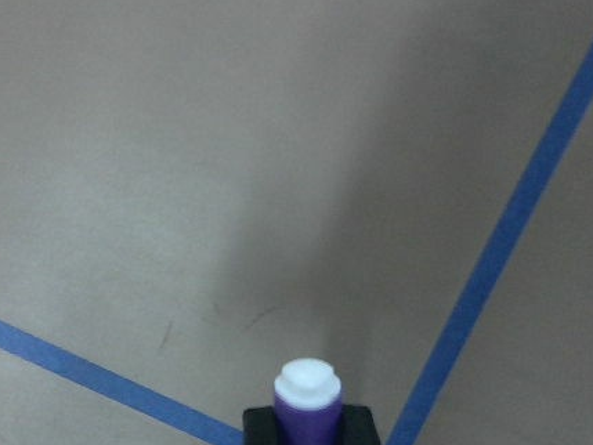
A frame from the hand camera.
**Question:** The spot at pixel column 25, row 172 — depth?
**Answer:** 24.1 centimeters

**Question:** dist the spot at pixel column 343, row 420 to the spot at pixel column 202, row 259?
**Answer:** 11.3 centimeters

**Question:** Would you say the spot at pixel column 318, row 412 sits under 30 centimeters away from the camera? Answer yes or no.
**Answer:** yes

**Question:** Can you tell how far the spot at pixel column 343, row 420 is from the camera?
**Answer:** 15.0 centimeters

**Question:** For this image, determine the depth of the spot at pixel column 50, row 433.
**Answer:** 25.7 centimeters

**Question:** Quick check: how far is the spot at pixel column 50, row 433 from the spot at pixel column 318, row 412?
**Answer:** 15.8 centimeters

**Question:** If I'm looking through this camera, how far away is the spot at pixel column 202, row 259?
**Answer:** 24.8 centimeters

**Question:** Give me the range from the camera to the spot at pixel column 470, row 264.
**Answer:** 25.1 centimeters

